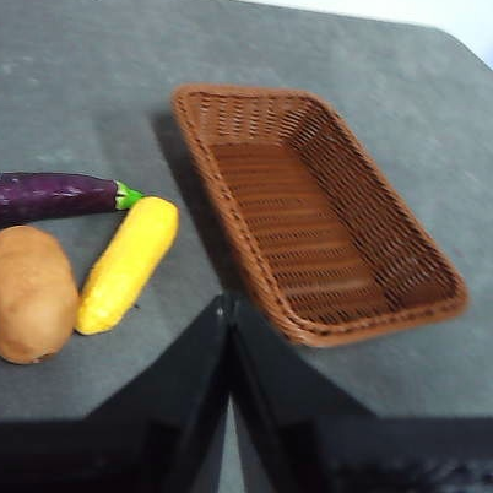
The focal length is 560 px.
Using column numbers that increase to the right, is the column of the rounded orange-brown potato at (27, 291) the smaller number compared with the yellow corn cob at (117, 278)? yes
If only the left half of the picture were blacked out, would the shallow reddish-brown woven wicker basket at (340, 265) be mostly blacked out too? no
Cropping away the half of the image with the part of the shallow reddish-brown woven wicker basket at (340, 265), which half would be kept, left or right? left
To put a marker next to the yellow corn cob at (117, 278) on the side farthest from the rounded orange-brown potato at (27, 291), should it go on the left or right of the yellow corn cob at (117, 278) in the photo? right
